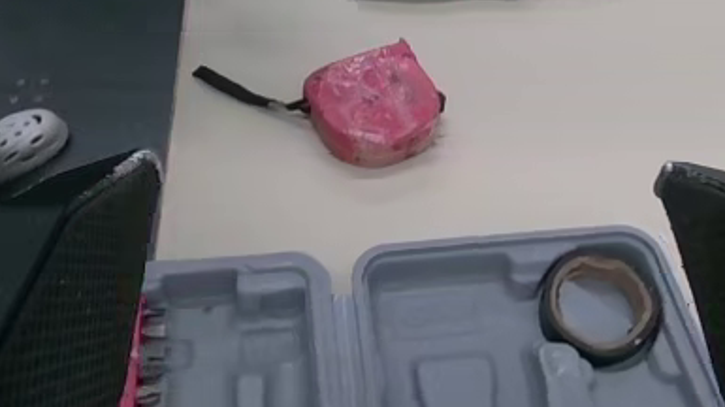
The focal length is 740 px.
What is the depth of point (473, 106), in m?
0.354
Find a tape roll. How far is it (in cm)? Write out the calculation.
Pixel: (573, 268)
Endpoints: (544, 278), (652, 336)
Size in the image = √((652 - 544)² + (336 - 278)²) = 123 px
True size ≈ 4.2 cm
Distance = focal length × true size / size in the image = 740 × 4.2 / 123 = 25.3 cm
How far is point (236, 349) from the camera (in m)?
0.264
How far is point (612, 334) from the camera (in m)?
0.266
